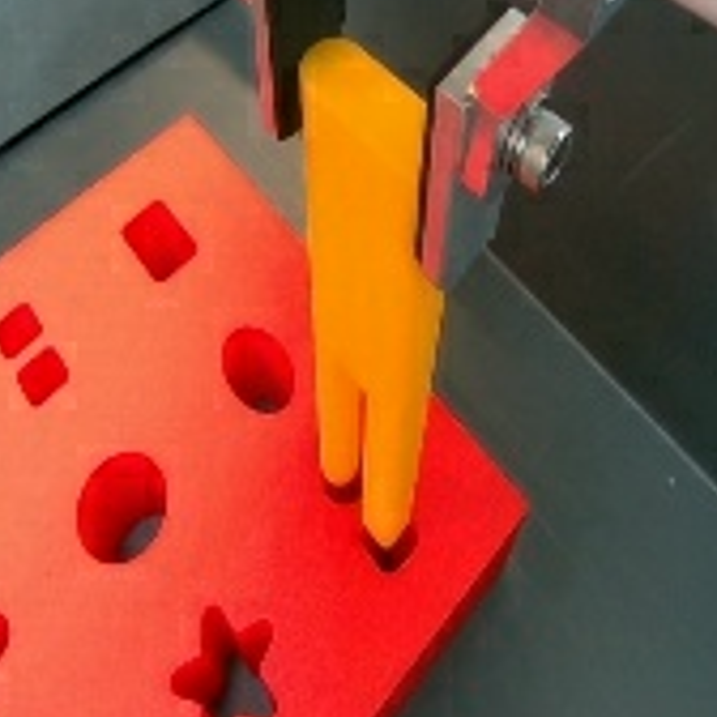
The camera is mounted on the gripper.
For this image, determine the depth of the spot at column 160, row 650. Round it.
24 cm

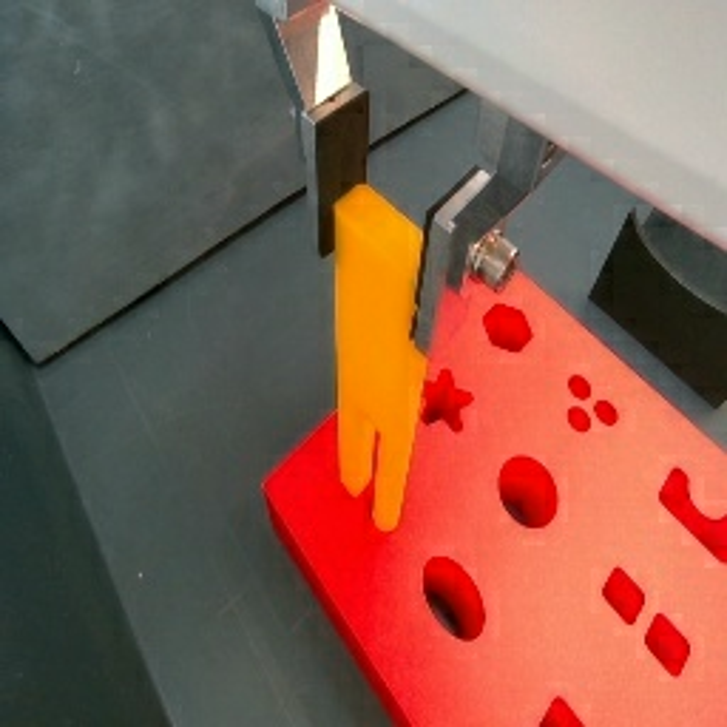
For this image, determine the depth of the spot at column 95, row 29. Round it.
35 cm

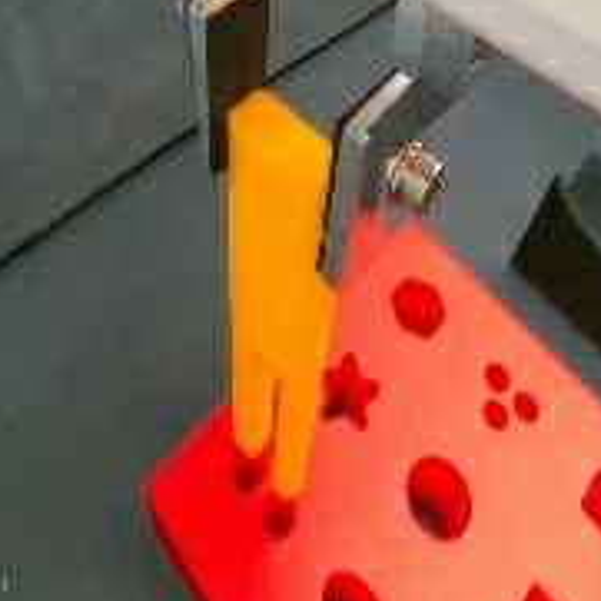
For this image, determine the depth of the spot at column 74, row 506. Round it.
31 cm

